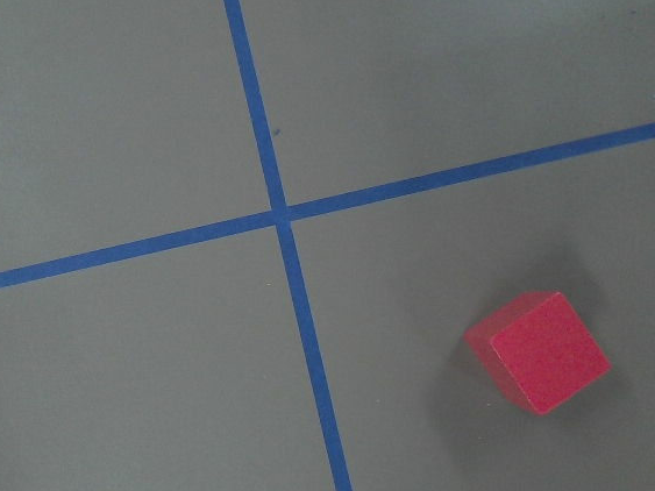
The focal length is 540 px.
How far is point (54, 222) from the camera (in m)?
0.359
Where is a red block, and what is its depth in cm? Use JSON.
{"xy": [540, 353], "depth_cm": 29.7}
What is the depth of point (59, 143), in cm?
36.1
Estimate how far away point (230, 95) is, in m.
0.360
